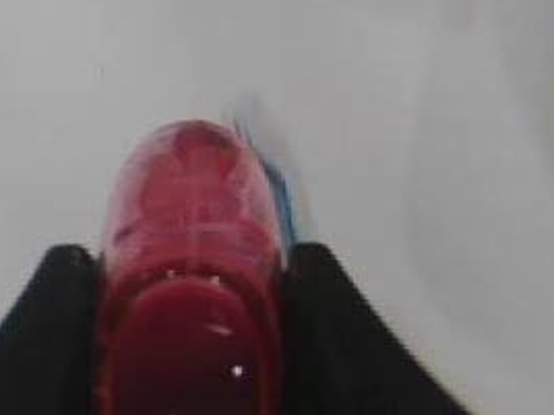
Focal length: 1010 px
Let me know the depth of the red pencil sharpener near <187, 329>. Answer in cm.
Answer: It's 10.4 centimeters away.
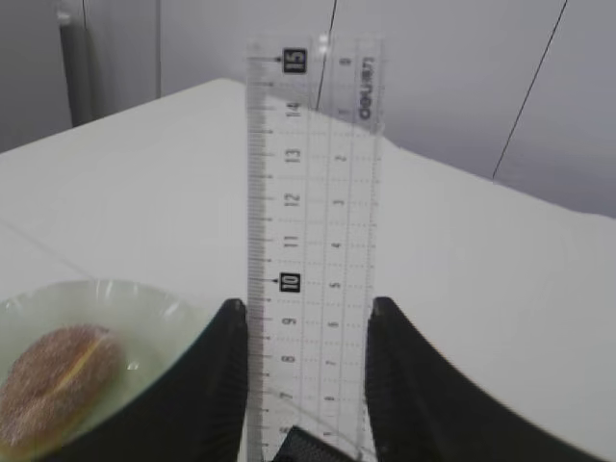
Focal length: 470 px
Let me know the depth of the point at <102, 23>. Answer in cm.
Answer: It's 135.4 centimeters away.
